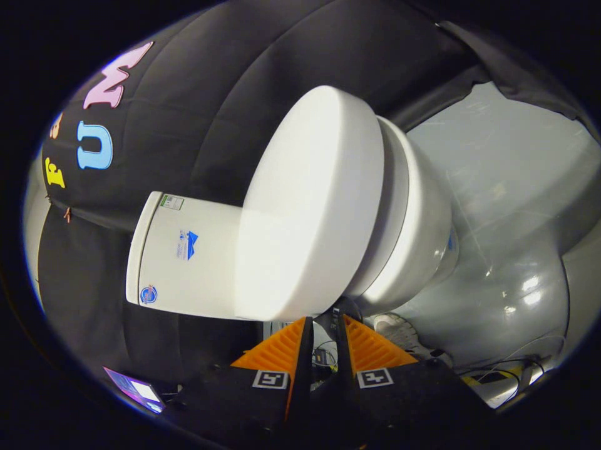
Estimate the distance that separates the surface at (468, 165) and the surface at (159, 204). No need to be exact. About 78cm
Which is nearer in depth, the surface at (186, 350) or the surface at (156, 259)? The surface at (156, 259)
Which of the surface at (243, 329) and the surface at (468, 165) is at the greater distance from the camera? The surface at (243, 329)
How far does the camera sit from the surface at (246, 115)? No need to be exact. About 53cm
From where this photo was taken, how far away is the surface at (159, 204)? No need to be exact. About 47cm
